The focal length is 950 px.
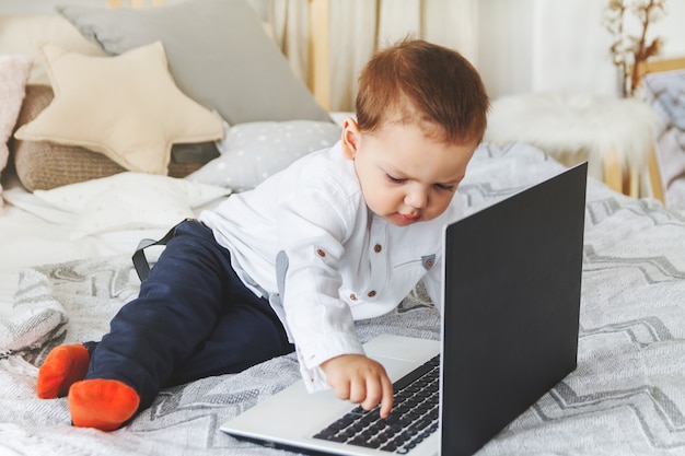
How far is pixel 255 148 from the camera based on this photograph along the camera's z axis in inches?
81.9

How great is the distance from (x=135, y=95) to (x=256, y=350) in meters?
1.03

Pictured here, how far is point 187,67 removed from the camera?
2.30 m

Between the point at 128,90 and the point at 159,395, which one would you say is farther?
the point at 128,90

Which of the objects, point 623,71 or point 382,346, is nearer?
point 382,346

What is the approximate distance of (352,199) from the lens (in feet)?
3.77

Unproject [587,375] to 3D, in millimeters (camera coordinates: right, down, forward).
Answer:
(291, 176, 1127)

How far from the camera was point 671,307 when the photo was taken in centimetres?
133

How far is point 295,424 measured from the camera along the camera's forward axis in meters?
0.98

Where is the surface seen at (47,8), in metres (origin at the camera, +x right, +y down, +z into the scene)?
(-0.80, -0.60, 2.58)

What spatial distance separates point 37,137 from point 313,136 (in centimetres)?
59

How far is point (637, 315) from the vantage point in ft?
4.35

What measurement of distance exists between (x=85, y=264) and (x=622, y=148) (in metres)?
1.54

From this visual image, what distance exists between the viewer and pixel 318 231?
1104 mm

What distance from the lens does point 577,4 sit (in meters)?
3.20

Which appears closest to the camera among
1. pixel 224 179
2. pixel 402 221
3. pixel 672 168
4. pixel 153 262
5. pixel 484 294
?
pixel 484 294

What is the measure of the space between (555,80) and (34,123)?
1.90 meters

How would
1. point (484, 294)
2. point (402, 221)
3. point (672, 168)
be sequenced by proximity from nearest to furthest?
point (484, 294) < point (402, 221) < point (672, 168)

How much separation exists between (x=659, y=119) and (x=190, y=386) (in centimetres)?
193

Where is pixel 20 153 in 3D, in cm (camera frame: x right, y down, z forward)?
(-69, -16, 202)

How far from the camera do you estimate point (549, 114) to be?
2756 millimetres

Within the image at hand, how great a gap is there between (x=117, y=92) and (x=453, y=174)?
1.21m

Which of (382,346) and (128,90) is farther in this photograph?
(128,90)
